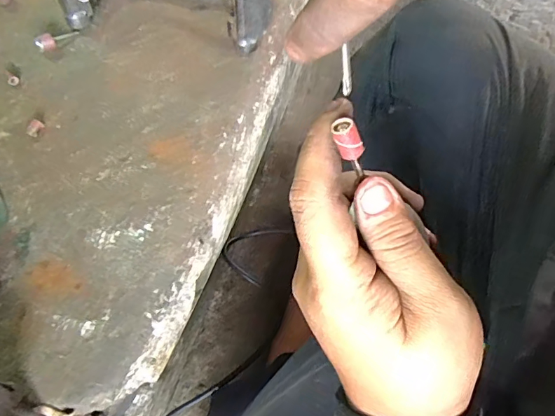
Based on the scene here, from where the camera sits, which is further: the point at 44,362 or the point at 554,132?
the point at 554,132

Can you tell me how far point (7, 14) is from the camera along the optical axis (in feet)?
1.357

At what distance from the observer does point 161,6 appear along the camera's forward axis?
0.415 metres

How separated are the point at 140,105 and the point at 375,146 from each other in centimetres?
21.1

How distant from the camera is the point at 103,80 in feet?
1.255

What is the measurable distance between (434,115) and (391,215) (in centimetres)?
24.8

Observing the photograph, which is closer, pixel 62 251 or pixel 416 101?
pixel 62 251

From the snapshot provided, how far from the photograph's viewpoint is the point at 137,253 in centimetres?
31.9

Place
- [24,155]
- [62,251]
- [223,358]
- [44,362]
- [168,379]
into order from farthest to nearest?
[223,358]
[168,379]
[24,155]
[62,251]
[44,362]

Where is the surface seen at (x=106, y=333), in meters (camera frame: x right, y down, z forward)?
(-0.117, 0.086, 0.297)

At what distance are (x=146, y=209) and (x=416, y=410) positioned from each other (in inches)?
9.38

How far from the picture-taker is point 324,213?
0.151 metres

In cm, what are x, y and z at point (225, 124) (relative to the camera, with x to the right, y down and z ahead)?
(-4.4, -7.1, 37.0)

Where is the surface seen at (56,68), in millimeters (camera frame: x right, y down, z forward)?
(-197, -124, 388)

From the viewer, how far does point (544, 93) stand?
369mm

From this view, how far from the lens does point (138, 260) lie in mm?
317

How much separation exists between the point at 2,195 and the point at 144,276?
0.433 ft

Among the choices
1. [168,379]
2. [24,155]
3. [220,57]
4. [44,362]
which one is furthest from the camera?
[168,379]

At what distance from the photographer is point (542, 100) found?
1.198 feet

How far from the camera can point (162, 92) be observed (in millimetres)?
376

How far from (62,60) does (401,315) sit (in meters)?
0.375

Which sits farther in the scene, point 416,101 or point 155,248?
point 416,101

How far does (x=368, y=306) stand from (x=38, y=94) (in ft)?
1.154
